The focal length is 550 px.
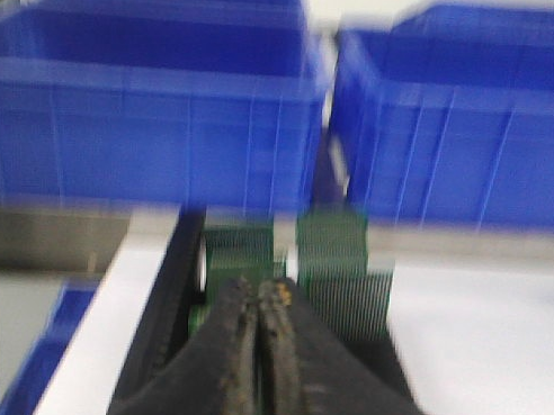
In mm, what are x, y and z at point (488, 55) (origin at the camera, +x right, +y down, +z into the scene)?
(320, -231, 851)

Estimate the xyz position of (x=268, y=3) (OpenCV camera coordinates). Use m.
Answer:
(-0.017, -0.411, 1.103)

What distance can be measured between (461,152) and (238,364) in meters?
0.548

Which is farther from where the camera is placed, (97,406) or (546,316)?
(546,316)

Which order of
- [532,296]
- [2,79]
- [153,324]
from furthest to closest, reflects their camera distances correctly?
[532,296], [2,79], [153,324]

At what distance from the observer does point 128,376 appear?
0.272m

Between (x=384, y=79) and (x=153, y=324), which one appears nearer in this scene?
(x=153, y=324)

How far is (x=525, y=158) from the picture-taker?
1.966 ft

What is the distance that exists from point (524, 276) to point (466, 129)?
6.86 inches

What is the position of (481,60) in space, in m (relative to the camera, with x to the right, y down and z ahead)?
(0.311, -0.225, 0.853)

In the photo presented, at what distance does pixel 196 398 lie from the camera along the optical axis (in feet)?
0.240

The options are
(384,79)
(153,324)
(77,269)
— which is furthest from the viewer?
(384,79)

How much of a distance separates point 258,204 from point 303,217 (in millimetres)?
156

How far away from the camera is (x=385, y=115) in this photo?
570 millimetres

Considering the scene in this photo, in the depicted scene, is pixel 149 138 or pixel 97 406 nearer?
pixel 97 406

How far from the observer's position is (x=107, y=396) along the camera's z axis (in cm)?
39.0

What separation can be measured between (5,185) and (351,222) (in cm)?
38.4

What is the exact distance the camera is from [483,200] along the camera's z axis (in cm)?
62.3

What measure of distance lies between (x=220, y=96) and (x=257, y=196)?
0.403 ft

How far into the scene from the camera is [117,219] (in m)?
0.609

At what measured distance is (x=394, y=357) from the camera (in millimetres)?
406

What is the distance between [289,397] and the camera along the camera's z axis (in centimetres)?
8.4

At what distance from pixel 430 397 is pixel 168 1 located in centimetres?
93.6
